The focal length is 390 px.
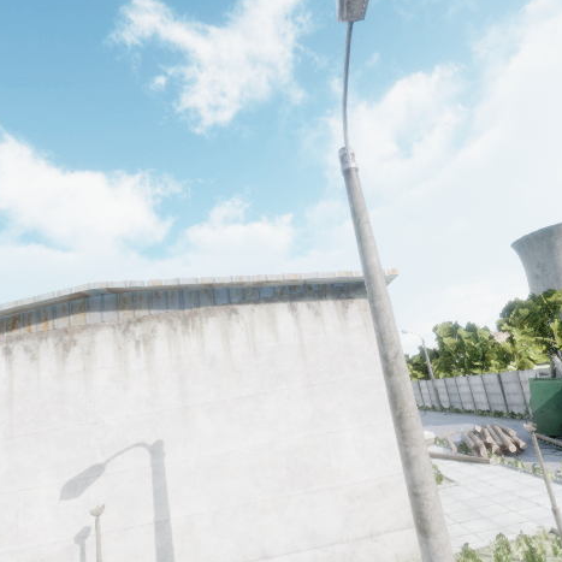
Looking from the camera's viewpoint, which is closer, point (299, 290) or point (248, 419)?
point (248, 419)

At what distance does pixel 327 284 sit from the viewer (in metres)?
11.6

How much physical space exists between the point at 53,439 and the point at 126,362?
2621mm

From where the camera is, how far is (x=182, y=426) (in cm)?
1040

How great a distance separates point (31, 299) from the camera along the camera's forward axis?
10775 millimetres

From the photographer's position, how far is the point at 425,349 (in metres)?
46.7

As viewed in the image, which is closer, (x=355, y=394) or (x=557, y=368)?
(x=355, y=394)

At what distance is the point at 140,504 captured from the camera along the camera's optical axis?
9845 mm

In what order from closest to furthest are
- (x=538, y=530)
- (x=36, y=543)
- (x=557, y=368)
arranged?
(x=36, y=543)
(x=538, y=530)
(x=557, y=368)

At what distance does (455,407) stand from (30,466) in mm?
43982

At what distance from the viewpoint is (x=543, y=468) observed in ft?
30.7

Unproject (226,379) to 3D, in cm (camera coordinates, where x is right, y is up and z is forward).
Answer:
(-149, -281, 1076)

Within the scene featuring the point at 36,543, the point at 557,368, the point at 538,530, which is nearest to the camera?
the point at 36,543

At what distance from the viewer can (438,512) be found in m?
4.86

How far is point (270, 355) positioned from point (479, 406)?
35827 millimetres

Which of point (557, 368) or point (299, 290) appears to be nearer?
point (299, 290)

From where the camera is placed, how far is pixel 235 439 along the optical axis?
10.3m

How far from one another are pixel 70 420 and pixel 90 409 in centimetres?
57

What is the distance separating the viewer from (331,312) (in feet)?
37.2

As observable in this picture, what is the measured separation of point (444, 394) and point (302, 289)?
41.7 m

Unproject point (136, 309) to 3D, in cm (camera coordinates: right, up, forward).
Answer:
(-415, -89, 1132)

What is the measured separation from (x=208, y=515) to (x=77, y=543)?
3253 millimetres

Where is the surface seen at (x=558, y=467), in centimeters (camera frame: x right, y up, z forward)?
(1243, -838, 1635)
